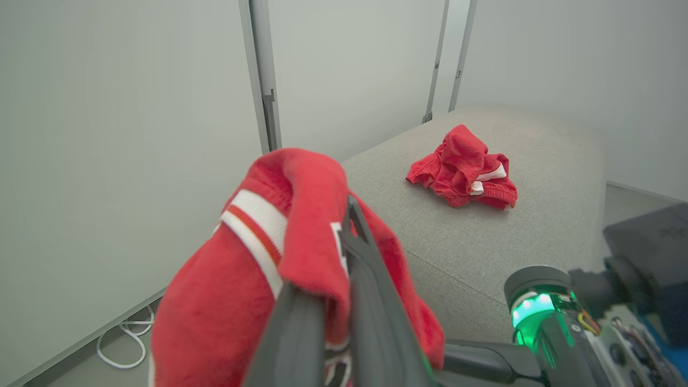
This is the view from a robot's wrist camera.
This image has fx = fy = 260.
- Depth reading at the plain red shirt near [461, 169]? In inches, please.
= 17.6
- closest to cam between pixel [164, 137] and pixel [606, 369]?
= pixel [606, 369]
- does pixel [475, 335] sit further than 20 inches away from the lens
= No
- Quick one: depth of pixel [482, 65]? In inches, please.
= 51.6
